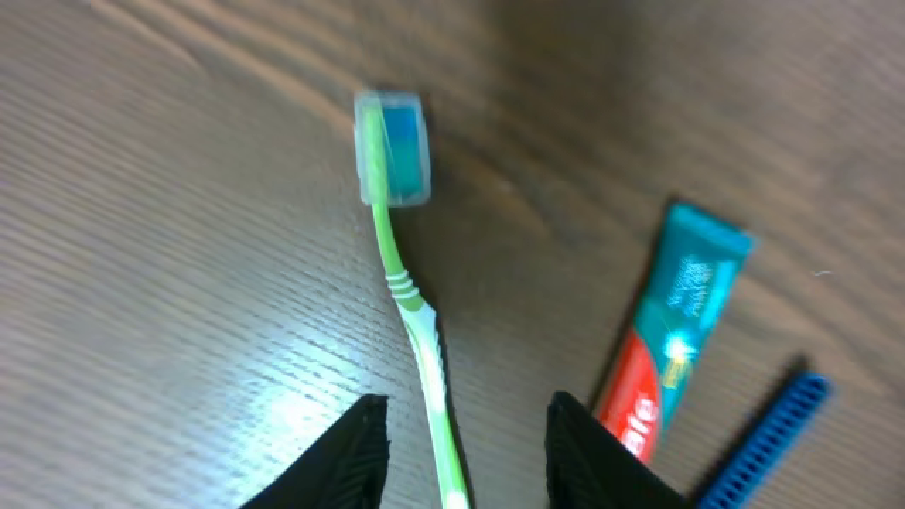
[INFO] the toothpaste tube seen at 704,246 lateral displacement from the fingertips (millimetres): 91 to the right
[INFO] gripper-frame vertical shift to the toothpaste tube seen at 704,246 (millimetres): 2 up
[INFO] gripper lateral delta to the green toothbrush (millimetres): 20 to the left
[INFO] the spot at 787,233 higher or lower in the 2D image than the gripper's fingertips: higher
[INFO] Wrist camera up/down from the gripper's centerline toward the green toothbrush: up
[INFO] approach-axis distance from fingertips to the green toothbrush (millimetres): 77
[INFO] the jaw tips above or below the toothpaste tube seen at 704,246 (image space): below
